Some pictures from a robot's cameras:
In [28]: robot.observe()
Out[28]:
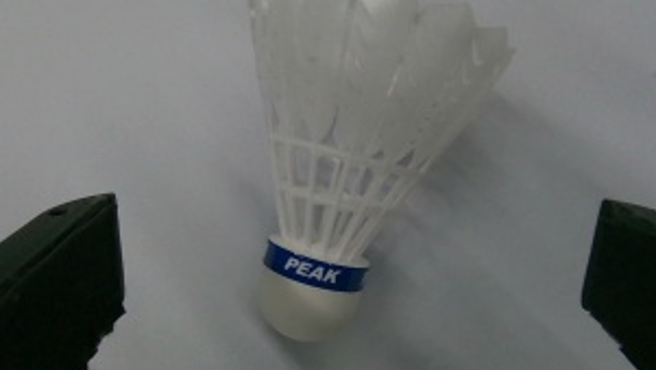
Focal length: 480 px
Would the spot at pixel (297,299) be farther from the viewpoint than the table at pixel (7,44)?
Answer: No
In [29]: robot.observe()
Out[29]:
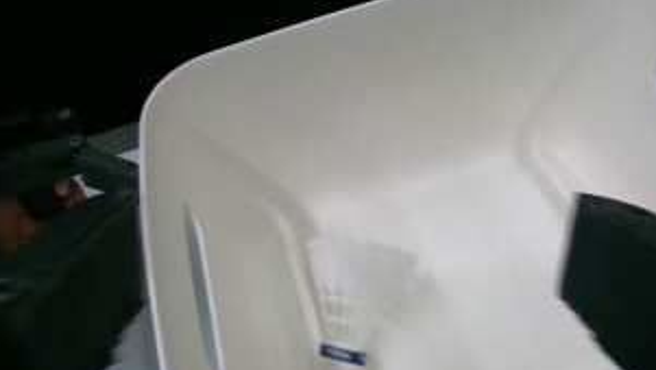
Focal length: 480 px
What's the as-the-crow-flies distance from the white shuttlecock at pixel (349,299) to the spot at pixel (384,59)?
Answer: ~14.4 centimetres
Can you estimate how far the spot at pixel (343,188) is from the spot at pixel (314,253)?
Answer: ~4.9 centimetres
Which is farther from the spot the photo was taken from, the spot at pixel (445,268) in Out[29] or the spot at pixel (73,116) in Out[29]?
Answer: The spot at pixel (445,268) in Out[29] is the more distant one.
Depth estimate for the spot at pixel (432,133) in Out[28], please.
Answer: Estimated at 10.1 centimetres.
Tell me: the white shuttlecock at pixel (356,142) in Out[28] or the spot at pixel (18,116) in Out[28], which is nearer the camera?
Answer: The white shuttlecock at pixel (356,142) in Out[28] is closer to the camera.
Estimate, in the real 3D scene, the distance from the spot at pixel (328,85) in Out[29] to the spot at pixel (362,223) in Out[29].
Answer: Best guess: 10.5 centimetres.
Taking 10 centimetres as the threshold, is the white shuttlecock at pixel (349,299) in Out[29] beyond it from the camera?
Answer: Yes
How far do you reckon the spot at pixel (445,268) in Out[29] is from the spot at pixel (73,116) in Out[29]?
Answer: Around 23.1 centimetres, point to point.
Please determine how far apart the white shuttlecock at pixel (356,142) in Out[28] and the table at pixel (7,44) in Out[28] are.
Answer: About 13.7 centimetres.
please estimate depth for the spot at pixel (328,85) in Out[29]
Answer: It's about 26.0 centimetres away.
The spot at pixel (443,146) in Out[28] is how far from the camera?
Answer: It's roughly 10.4 centimetres from the lens.
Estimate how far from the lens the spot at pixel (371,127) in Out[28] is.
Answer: That's 9.8 centimetres.
